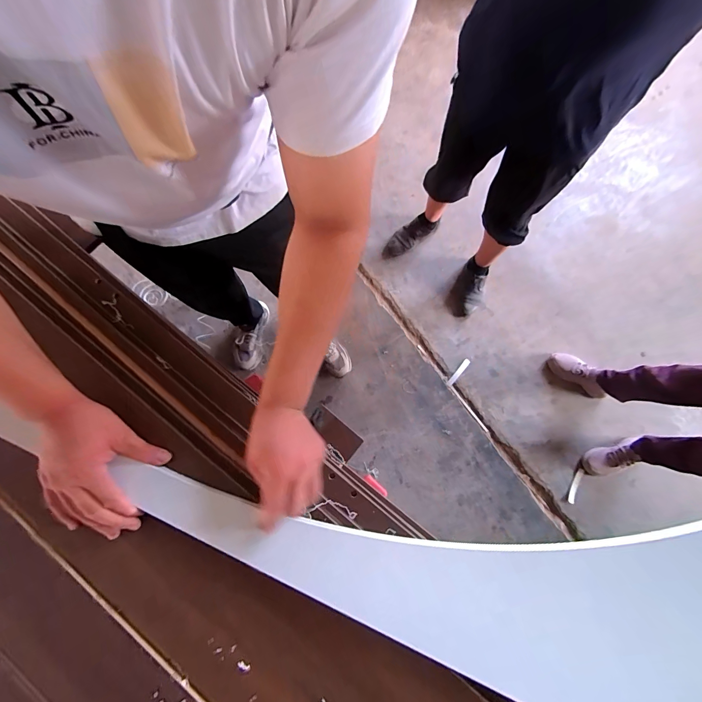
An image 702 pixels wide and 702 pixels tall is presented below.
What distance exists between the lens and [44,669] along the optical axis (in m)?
0.380

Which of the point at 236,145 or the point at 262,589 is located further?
the point at 262,589

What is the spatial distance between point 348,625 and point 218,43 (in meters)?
0.561

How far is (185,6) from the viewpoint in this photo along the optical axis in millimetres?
174

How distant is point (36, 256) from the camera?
1.812 ft

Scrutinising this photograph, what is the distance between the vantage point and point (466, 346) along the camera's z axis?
4.567ft

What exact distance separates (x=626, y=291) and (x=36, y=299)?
1869 mm

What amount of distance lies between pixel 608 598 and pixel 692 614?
13.9 centimetres

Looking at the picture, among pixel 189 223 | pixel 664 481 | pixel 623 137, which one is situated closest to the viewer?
pixel 189 223

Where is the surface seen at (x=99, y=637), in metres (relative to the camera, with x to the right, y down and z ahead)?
(-0.300, 0.341, 0.393)

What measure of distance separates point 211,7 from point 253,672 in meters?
0.599

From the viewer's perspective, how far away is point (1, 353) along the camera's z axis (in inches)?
13.54

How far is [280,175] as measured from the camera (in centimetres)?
55.0

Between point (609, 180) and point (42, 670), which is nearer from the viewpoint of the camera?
point (42, 670)

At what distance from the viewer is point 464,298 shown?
141.4cm

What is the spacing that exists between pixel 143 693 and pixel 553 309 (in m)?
1.627

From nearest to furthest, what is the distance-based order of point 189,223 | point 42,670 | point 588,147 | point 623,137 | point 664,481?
point 42,670 < point 189,223 < point 588,147 < point 664,481 < point 623,137

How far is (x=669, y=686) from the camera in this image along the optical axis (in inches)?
23.78

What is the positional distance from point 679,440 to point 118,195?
1.482 metres

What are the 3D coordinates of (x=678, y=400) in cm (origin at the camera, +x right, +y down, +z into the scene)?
(100.2, 15.0, 100.9)

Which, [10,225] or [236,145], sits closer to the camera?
[236,145]

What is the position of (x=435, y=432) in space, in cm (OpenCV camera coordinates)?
(33.9, 32.4, 131.8)

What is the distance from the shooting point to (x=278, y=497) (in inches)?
14.76
